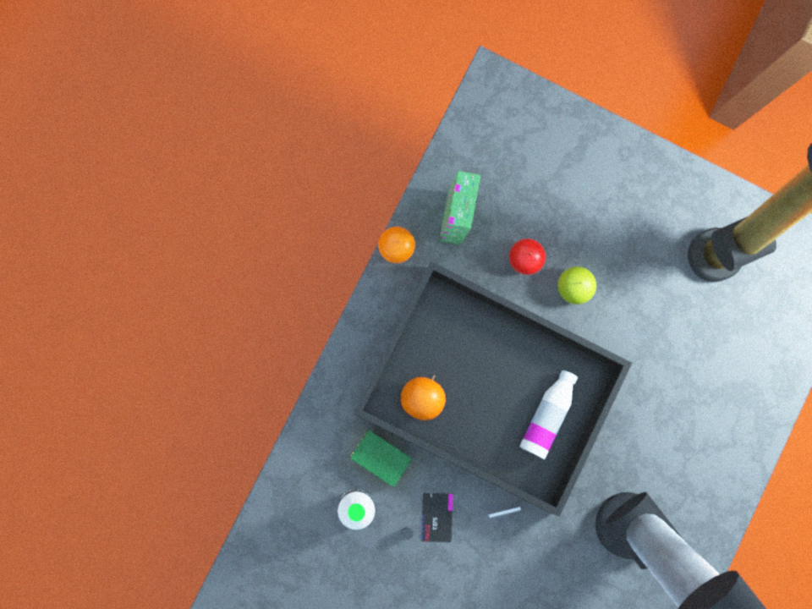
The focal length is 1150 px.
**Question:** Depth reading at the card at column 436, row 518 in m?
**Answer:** 2.06

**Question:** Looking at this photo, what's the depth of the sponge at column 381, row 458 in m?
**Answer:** 2.04

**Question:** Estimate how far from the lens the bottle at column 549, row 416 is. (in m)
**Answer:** 2.04

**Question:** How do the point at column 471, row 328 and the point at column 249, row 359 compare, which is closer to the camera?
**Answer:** point at column 471, row 328

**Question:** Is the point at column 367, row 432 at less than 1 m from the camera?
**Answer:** No

